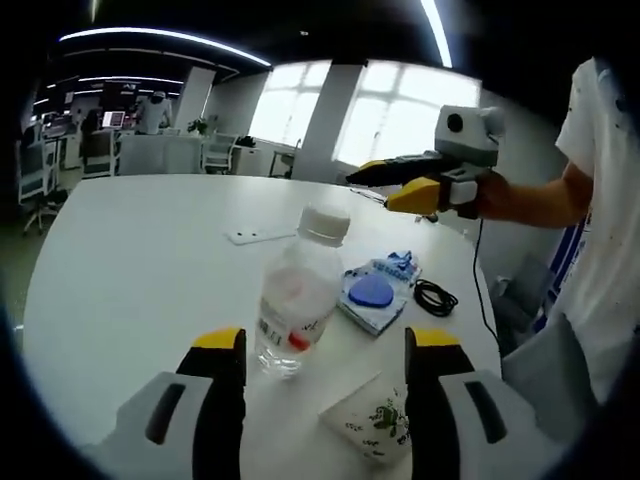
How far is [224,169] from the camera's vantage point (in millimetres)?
2932

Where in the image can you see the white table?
(130, 260)

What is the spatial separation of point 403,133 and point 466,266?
2172 mm

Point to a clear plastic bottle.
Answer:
(294, 297)

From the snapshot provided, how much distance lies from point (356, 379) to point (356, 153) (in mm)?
2923

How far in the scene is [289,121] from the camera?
11.219 ft

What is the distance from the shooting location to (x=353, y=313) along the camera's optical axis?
295 millimetres

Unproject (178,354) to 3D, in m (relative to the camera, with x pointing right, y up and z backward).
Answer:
(-0.153, -0.121, -0.152)

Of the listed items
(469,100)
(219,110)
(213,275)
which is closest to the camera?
(213,275)

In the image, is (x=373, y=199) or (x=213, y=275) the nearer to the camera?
(x=213, y=275)

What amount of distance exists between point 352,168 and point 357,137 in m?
0.468

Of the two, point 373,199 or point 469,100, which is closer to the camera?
point 373,199

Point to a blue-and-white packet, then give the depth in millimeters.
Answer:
(376, 320), 299 millimeters

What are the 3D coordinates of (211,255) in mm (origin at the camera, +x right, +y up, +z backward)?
(-200, -31, -329)

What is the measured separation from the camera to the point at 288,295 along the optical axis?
0.443ft

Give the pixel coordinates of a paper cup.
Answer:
[370, 422]

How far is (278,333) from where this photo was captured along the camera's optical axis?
5.69 inches

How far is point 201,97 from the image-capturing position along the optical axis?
12.880ft

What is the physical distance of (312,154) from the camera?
312.9 cm

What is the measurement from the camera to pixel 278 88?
3.463m

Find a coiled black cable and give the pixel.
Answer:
[438, 297]

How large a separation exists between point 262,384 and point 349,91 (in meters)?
3.386
